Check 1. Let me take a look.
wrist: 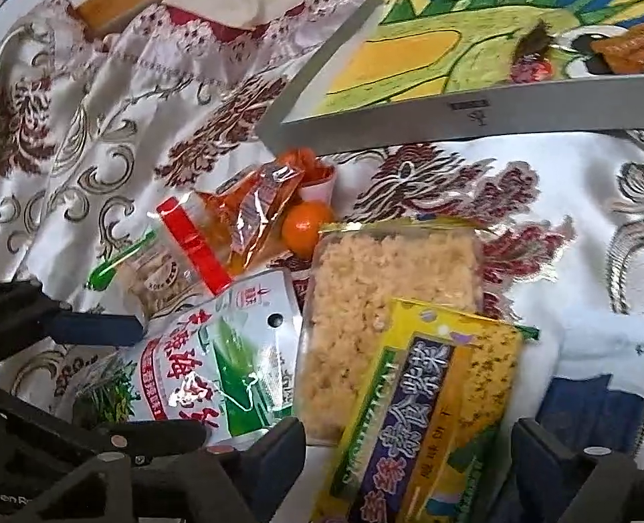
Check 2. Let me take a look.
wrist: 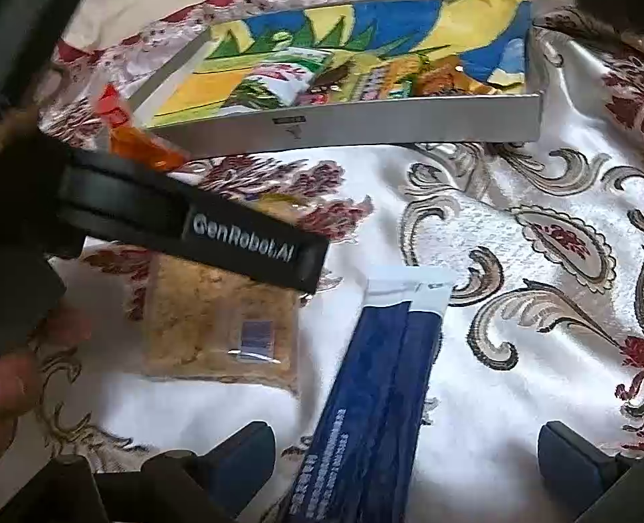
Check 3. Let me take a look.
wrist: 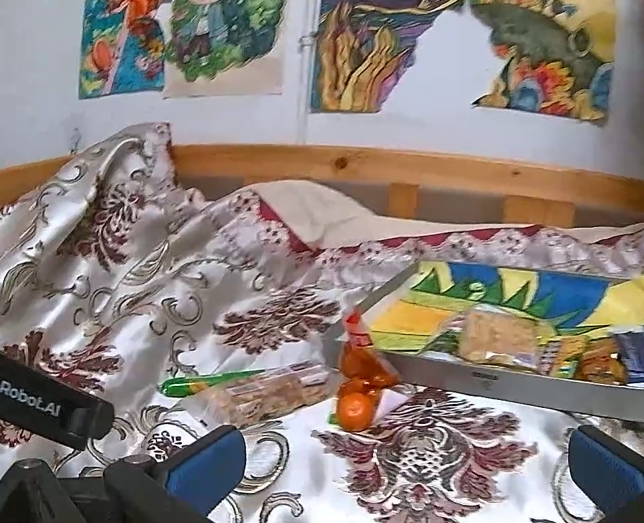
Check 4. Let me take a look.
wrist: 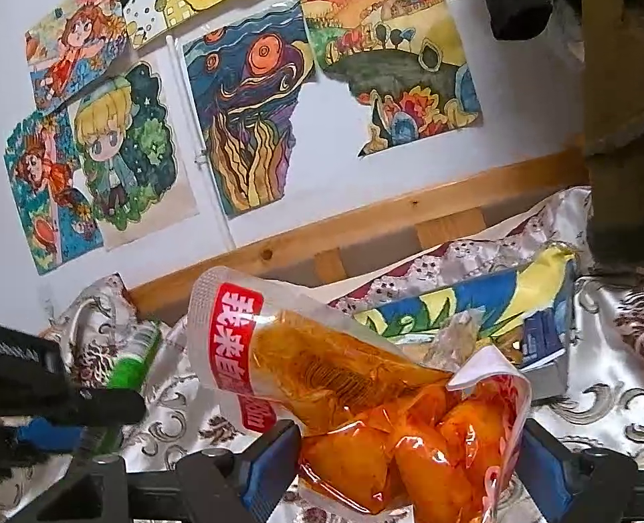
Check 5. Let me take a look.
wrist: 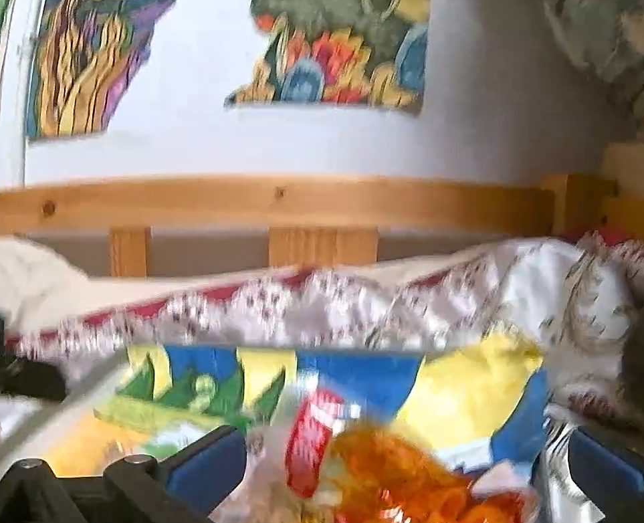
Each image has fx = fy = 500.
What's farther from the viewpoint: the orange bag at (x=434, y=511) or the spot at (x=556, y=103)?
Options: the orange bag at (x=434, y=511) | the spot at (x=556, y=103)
the spot at (x=556, y=103)
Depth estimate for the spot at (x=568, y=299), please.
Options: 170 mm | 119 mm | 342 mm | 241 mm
342 mm
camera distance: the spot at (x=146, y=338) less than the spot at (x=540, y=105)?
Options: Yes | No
Yes
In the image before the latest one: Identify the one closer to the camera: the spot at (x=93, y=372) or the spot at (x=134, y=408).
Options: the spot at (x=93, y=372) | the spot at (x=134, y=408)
the spot at (x=134, y=408)
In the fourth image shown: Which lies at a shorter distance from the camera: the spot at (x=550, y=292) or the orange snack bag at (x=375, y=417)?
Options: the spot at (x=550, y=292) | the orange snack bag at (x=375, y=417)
the orange snack bag at (x=375, y=417)
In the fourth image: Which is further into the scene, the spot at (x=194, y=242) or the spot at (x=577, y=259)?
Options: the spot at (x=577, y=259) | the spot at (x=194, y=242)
the spot at (x=194, y=242)
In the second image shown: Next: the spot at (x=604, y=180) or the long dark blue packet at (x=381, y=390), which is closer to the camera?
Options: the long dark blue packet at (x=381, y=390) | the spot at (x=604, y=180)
the long dark blue packet at (x=381, y=390)
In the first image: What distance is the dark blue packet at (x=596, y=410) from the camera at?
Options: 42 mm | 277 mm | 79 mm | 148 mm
148 mm
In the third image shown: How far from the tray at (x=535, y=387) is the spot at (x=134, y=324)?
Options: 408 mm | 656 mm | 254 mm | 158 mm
408 mm
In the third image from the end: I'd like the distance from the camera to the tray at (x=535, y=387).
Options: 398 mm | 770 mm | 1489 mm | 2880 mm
398 mm
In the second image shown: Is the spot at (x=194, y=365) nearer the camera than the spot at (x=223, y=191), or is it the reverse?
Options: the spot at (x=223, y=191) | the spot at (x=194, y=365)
the spot at (x=194, y=365)
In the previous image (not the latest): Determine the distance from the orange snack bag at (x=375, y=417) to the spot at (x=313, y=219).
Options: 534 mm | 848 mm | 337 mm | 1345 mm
848 mm
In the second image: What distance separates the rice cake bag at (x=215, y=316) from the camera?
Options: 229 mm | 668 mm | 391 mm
229 mm
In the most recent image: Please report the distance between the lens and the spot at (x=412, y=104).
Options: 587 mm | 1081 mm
587 mm
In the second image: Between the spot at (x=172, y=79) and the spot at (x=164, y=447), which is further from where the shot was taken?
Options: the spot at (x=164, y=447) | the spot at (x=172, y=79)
the spot at (x=172, y=79)
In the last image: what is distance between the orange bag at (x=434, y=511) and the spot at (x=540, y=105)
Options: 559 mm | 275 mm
559 mm
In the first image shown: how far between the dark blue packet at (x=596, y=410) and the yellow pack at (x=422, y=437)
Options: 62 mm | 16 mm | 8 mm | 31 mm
62 mm
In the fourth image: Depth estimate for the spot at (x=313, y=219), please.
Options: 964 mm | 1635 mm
964 mm
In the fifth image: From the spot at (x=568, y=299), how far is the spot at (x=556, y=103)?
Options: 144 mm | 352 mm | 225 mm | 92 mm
352 mm
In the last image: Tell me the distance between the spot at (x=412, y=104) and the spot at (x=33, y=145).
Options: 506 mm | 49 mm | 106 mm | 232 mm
506 mm
